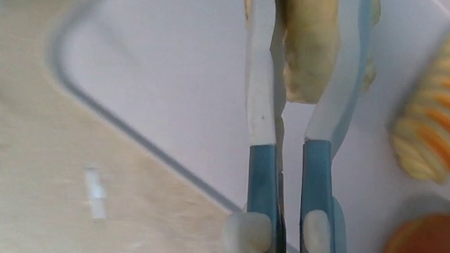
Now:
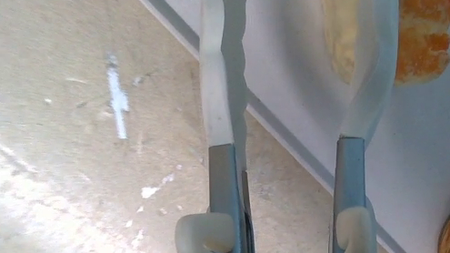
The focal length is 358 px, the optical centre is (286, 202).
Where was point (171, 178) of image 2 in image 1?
[137, 245]
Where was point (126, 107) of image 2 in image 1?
[103, 196]
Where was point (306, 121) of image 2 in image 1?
[238, 189]
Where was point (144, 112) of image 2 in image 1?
[114, 198]
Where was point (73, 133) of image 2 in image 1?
[63, 218]
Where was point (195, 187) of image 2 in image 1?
[157, 249]
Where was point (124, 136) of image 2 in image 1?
[100, 216]
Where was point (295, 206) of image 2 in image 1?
out of view
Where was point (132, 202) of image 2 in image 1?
out of view
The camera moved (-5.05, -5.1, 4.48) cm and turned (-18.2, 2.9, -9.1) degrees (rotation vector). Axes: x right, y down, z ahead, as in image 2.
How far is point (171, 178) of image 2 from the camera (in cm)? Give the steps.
Match in image 1: (137, 245)
Lens distortion: small
Corrected for the turn = (137, 245) rotated by (18.2, -2.9, 9.1) degrees = (115, 103)
Parallax in y = 103 - 178 = -75 px
Pixels from centre = 103 - 202 = -99 px
Depth = (focal length * move down - pixels from centre * move ahead) / parallax = (358 * (-5.1) - (-99) * 4.48) / (-75) = (-1825.8 - (-443.52)) / (-75) = -1382.28 / (-75) = 18.4 cm
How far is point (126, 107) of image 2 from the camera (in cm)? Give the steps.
Match in image 1: (103, 196)
Lens distortion: small
Corrected for the turn = (103, 196) rotated by (18.2, -2.9, 9.1) degrees = (78, 42)
Parallax in y = 42 - 107 = -65 px
Pixels from centre = 42 - 202 = -160 px
Depth = (focal length * move down - pixels from centre * move ahead) / parallax = (358 * (-5.1) - (-160) * 4.48) / (-65) = (-1825.8 - (-716.8)) / (-65) = -1109 / (-65) = 17.1 cm
